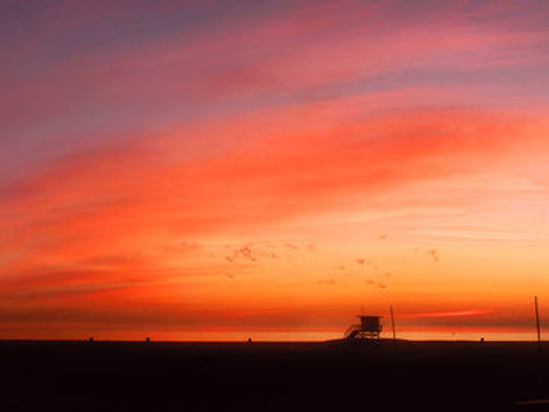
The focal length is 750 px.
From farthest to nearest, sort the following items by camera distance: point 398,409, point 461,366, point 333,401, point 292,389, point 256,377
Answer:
point 461,366, point 256,377, point 292,389, point 333,401, point 398,409

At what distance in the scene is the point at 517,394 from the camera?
1214 inches

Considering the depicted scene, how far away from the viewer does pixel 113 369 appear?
165 feet

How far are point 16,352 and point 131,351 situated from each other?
41.6 ft

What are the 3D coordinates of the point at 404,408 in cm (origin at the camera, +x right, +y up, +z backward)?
(444, -688, -2510)

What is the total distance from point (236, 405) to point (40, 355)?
43.6 m

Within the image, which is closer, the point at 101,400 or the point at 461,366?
the point at 101,400

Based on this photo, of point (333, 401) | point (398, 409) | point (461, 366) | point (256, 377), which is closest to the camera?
point (398, 409)

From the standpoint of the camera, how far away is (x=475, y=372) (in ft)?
150

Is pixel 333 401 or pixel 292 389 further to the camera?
pixel 292 389

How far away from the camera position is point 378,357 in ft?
232

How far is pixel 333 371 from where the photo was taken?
48.0 meters

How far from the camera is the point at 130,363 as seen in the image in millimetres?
57331

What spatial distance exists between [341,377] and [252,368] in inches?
368

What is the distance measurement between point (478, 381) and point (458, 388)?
3.68 m

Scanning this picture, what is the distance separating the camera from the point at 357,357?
232 feet

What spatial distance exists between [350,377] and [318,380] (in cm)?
314

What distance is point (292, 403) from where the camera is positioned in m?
29.6

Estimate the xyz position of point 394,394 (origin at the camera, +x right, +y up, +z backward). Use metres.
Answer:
(5.27, -8.29, -32.52)

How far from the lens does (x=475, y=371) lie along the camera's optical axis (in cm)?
4703

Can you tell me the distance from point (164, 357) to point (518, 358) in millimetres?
31219

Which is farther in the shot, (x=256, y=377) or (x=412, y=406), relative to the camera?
(x=256, y=377)

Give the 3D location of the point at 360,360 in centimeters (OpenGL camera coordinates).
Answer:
(741, -1328, -6406)
